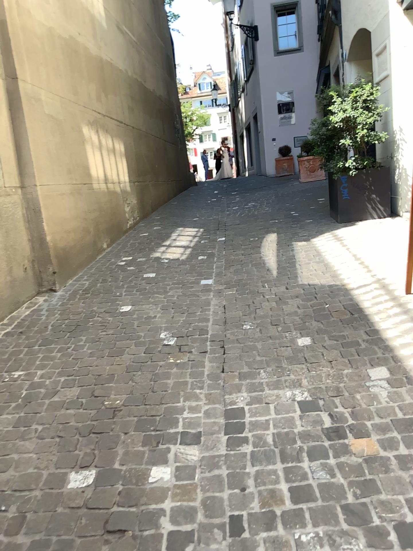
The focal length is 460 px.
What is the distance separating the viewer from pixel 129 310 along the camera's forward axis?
144 inches

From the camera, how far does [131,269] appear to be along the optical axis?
4727mm

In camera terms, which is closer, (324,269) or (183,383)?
(183,383)

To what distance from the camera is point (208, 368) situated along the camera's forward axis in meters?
2.69

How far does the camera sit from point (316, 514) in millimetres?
1623

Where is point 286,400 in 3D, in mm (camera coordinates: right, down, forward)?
(390, 626, 2275)

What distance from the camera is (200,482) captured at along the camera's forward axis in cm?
184

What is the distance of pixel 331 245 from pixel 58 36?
3578mm

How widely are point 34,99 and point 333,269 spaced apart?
307cm

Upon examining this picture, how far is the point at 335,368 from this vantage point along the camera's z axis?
248 cm

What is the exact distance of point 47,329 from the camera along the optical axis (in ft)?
11.2

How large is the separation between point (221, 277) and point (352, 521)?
2.77m

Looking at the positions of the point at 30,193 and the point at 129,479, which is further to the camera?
the point at 30,193

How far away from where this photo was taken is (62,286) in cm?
437

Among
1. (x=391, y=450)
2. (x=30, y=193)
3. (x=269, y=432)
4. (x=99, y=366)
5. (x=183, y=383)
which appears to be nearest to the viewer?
(x=391, y=450)

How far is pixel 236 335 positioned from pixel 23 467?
1511 mm

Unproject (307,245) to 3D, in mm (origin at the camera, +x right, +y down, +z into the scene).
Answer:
(1035, -294, 4738)

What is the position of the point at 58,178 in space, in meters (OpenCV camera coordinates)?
(-1.45, -0.92, 4.46)

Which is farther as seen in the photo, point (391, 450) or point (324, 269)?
point (324, 269)

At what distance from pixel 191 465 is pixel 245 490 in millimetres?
274

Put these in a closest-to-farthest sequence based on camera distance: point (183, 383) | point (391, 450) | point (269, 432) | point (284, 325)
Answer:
1. point (391, 450)
2. point (269, 432)
3. point (183, 383)
4. point (284, 325)

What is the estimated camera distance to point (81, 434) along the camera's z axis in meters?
2.18

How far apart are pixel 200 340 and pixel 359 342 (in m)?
1.01
